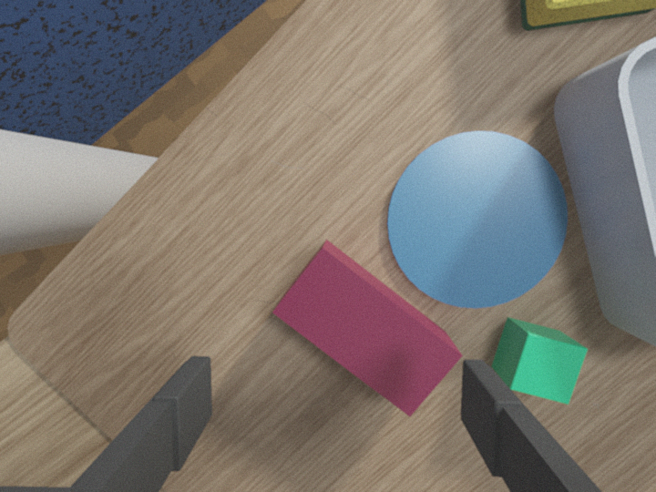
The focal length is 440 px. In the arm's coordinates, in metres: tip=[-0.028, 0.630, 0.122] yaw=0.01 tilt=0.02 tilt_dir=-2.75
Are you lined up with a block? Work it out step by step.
Block: pixel (368, 328)
Going straight down, the gripper lands at: (338, 338)
Error right in the picture ≈ 0.014 m
Error up in the picture ≈ 0.006 m
Picture right, in the arm's axes = (cos(yaw), sin(yaw)) = (cos(0.01), sin(0.01)) = (1.000, 0.010)
Picture up, in the arm's axes = (-sin(yaw), cos(yaw)) = (-0.010, 1.000)
Move = error right × picture right + error up × picture up = 0.014 × (1.000, 0.010) + 0.006 × (-0.010, 1.000) = (0.014, 0.006) m
New position = tip + move = (-0.028, 0.630) + (0.014, 0.006) = (-0.014, 0.636) m
Distance to move = √(0.014² + 0.006²) = 0.015 m
Lined up (within 0.02 m)? 0.015 < 0.02, so yes
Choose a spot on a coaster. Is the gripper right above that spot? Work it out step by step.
Coaster: pixel (477, 220)
Going straight down, the gripper lands at: (338, 338)
Error right in the picture ≈ 0.074 m
Error up in the picture ≈ 0.056 m
Picture right, in the arm's axes = (cos(yaw), sin(yaw)) = (cos(0.01), sin(0.01)) = (1.000, 0.010)
Picture up, in the arm's axes = (-sin(yaw), cos(yaw)) = (-0.010, 1.000)
Move = error right × picture right + error up × picture up = 0.074 × (1.000, 0.010) + 0.056 × (-0.010, 1.000) = (0.073, 0.057) m
New position = tip + move = (-0.028, 0.630) + (0.073, 0.057) = (0.045, 0.687) m
Distance to move = √(0.073² + 0.057²) = 0.093 m
Lined up (within 0.02 m)? 0.093 ≥ 0.02, so no
